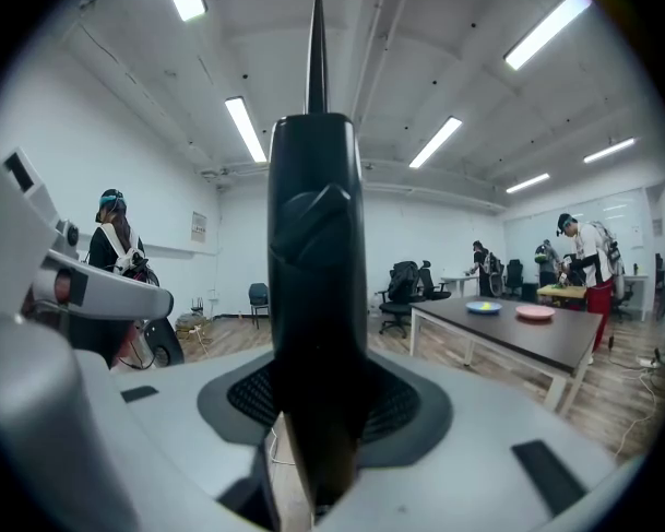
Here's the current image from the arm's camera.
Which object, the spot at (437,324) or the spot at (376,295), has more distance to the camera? the spot at (376,295)
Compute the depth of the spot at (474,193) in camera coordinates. about 3.80 metres
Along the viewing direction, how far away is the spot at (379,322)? about 3.18 metres
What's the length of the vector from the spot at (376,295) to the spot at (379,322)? about 0.69 metres
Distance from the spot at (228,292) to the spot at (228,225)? about 1.59 metres
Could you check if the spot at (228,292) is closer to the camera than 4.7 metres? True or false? true
